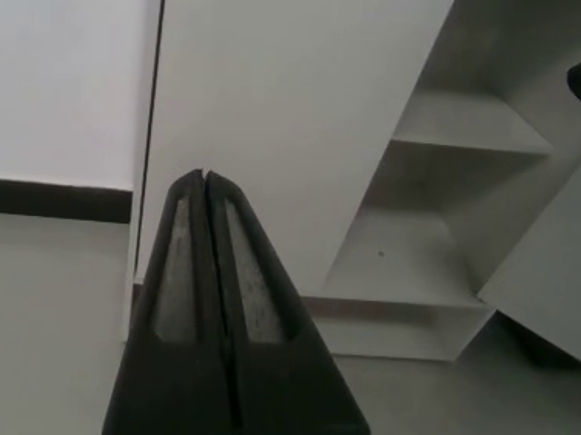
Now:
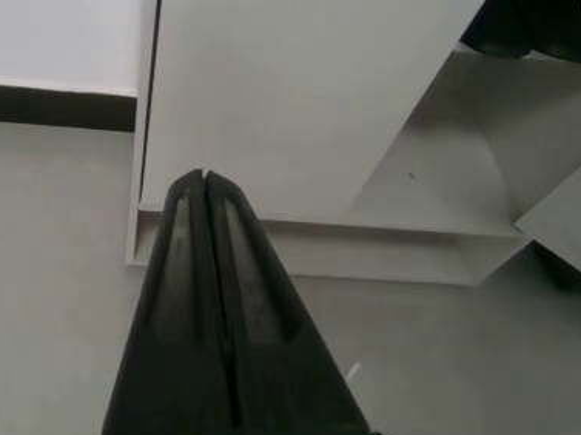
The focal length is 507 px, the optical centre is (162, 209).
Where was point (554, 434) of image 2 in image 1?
out of view
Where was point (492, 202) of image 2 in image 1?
[455, 276]
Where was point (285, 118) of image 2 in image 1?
[261, 194]
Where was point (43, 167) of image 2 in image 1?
[46, 252]
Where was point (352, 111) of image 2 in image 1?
[317, 188]
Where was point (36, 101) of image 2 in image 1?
[41, 194]
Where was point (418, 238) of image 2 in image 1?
[395, 315]
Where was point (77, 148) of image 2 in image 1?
[77, 236]
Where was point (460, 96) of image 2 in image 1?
[418, 187]
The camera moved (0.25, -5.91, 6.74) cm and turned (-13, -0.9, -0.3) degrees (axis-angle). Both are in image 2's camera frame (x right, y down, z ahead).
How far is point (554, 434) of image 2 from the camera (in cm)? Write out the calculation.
Same point in image 1: out of view, so can't triangulate
Depth by eye ≈ 68.3 cm
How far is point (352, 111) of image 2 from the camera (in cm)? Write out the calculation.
Same point in image 1: (317, 188)
Lens distortion: small
Corrected for the turn = (317, 188) rotated by (13, 0.9, 0.3) degrees = (332, 70)
Parallax in y = 70 - 111 = -41 px
Pixels from centre = 70 - 209 = -139 px
Depth = (focal length · move down - pixels from centre · move ahead) / parallax = (507 · (-5.91) - (-139) · 6.74) / (-41) = (-2996.37 - (-936.86)) / (-41) = -2059.51 / (-41) = 50.2 cm
